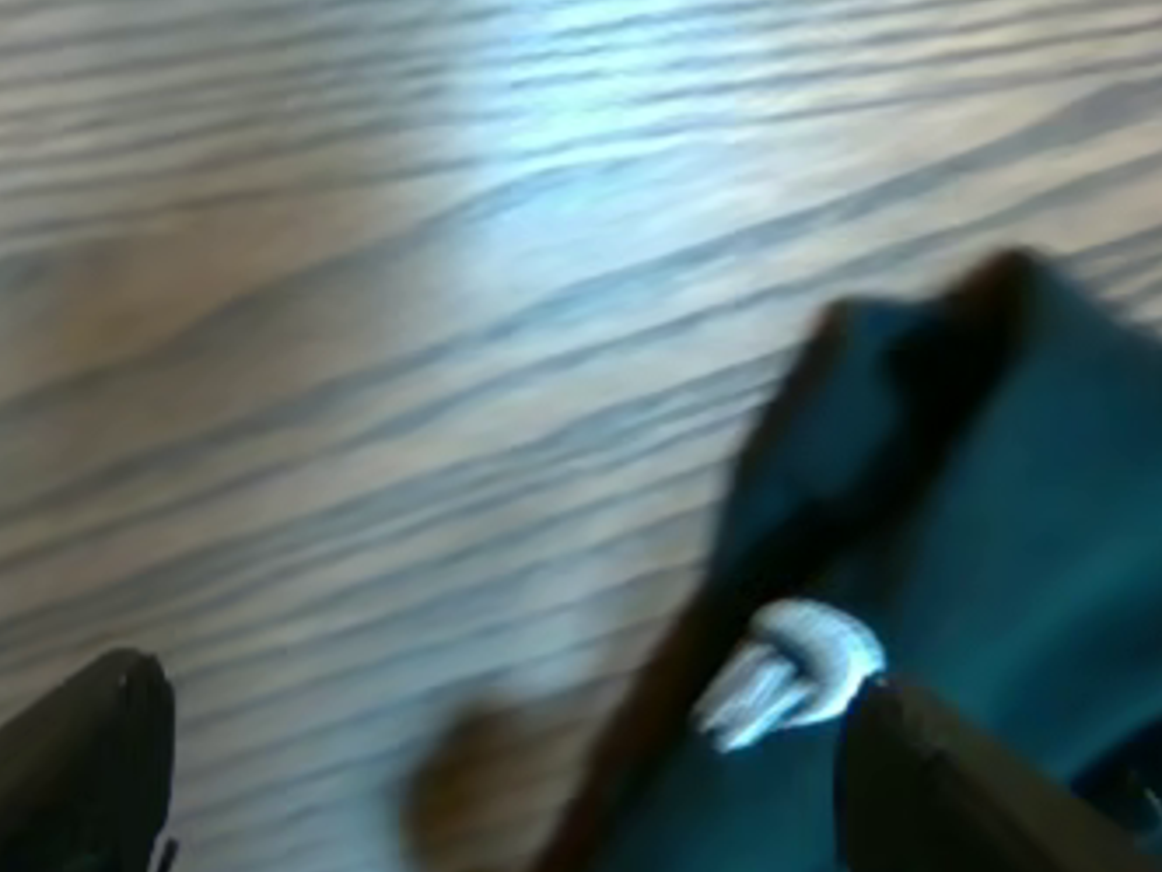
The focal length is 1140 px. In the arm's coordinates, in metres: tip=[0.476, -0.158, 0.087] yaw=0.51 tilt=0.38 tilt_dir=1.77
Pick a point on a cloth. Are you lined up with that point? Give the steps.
Cloth: pixel (1160, 572)
Spot straight below the gripper: (440, 468)
Error right in the image ≈ 0.114 m
Error up in the image ≈ -0.015 m
Image right, in the arm's axes = (cos(yaw), sin(yaw)) = (cos(0.51), sin(0.51)) = (0.873, 0.488)
Image up, in the arm's axes = (-sin(yaw), cos(yaw)) = (-0.488, 0.873)
Move = error right * image right + error up * image up = 0.114 * (0.873, 0.488) + (-0.015) * (-0.488, 0.873) = (0.107, 0.043) m
Goal = tip + move = (0.476, -0.158) + (0.107, 0.043) = (0.583, -0.115) m
Distance to move = sqrt(0.107^2 + 0.043^2) = 0.115 m
Lined up (within 0.02 m)? 0.115 >= 0.02, so no
